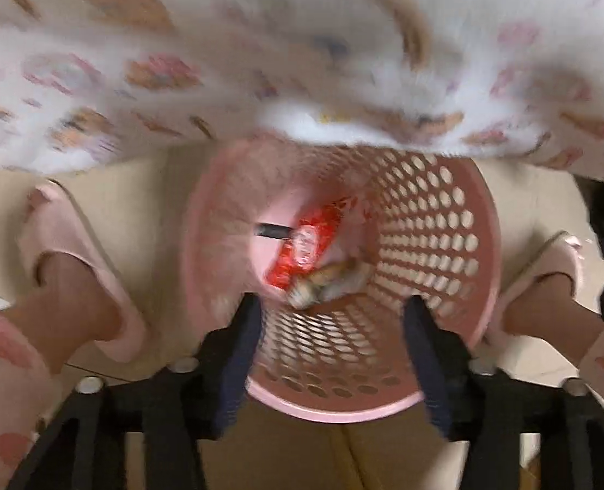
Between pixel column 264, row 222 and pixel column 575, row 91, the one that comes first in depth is pixel column 575, row 91.
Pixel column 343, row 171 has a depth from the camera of thirty-six centimetres.
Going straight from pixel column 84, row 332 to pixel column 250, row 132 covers thirty-one centimetres.
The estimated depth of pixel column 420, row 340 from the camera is ten centimetres.
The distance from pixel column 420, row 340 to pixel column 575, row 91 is nine centimetres.
